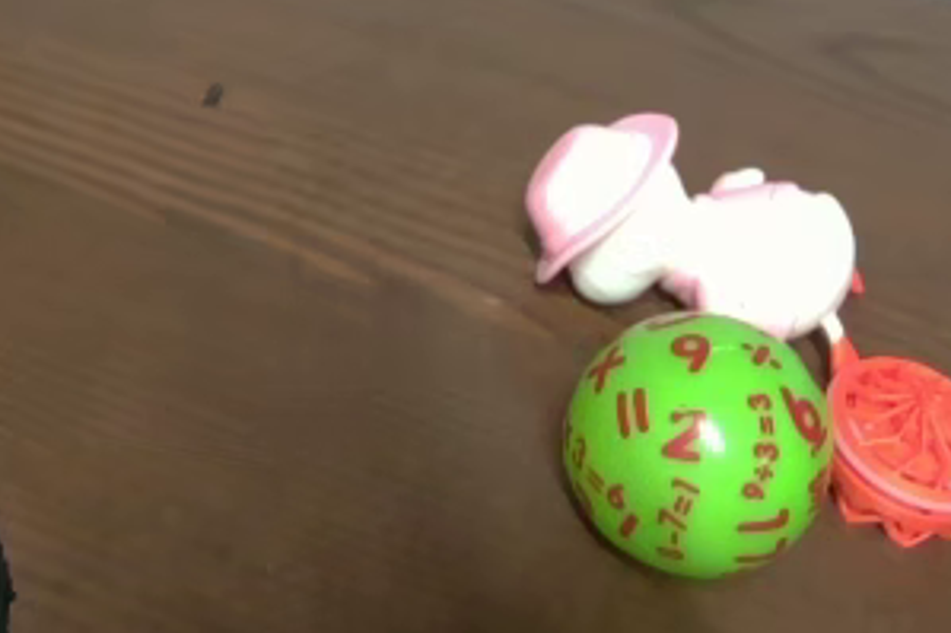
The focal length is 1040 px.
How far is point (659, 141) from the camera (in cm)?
32.5
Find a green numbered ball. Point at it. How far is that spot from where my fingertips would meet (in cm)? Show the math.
Where the fingertips would meet: at (465, 562), depth ≈ 9.5 cm
Green numbered ball: at (701, 415), depth ≈ 23.5 cm
Forward = object depth - fingertip depth = 23.5 - 9.5 = 14.0 cm
Right of the fingertips ≈ 5.2 cm
Down from the fingertips ≈ 1.6 cm
Total distance = sqrt(forward^2 + right^2 + down^2) = sqrt(14.0^2 + 5.2^2 + 1.6^2) = 15.0 cm
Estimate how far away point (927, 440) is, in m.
0.29
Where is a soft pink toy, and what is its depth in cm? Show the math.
Pixel: (742, 249)
Opposite edges: (528, 190), (853, 251)
Span in pixels = sqrt((853 - 528)^2 + (251 - 190)^2) = 331 px
Physical span ≈ 10.4 cm
Distance = focal length * physical span / span in pixels = 1040 * 10.4 / 331 = 32.7 cm
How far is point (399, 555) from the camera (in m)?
0.26
